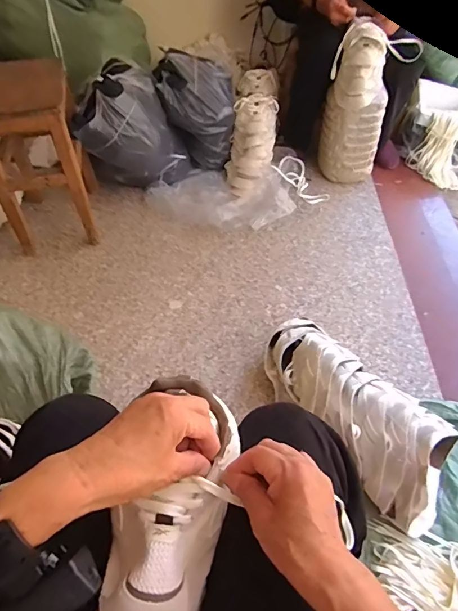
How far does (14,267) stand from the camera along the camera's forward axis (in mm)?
1243

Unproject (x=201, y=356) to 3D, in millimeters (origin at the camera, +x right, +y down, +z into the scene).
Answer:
(-66, 122, 1018)

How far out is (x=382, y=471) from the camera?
0.757m

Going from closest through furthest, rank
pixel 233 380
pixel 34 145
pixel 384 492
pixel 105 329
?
pixel 384 492, pixel 233 380, pixel 105 329, pixel 34 145

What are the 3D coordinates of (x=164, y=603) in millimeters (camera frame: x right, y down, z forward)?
(-51, 234, 332)

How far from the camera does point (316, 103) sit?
5.210 feet

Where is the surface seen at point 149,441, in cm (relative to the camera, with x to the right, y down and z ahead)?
(-5.8, 9.9, 31.0)

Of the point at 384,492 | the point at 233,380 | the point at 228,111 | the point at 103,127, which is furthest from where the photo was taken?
the point at 228,111

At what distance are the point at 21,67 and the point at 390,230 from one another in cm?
115.1

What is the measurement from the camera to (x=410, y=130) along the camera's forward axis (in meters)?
1.565

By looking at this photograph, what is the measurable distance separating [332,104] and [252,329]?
819 millimetres

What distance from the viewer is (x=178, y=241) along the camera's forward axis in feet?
4.312

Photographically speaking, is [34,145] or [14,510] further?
[34,145]

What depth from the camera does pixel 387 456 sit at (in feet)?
2.477

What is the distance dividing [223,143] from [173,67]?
0.275 metres

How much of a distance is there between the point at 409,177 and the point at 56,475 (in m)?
1.641

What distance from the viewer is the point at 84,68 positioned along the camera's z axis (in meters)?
1.738

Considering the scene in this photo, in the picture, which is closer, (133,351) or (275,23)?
(133,351)

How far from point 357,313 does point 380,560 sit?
22.55 inches

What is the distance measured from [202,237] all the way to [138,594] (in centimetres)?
108.0

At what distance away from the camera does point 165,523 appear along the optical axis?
14.15 inches

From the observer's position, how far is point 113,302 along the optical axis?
44.48 inches

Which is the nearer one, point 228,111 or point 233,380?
point 233,380
